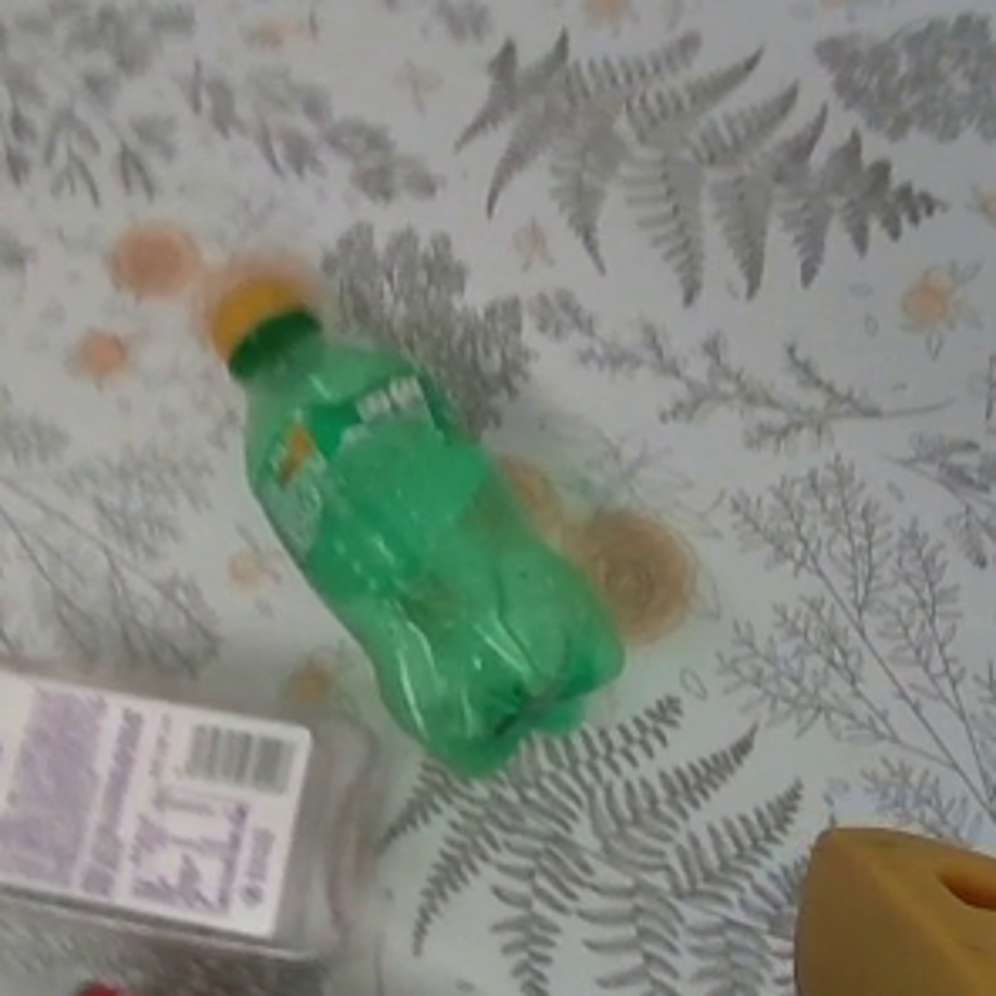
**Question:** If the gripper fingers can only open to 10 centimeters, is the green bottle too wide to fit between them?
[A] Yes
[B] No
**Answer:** B

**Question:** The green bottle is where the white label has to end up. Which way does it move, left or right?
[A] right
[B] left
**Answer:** A

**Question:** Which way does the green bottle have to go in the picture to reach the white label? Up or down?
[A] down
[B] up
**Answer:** A

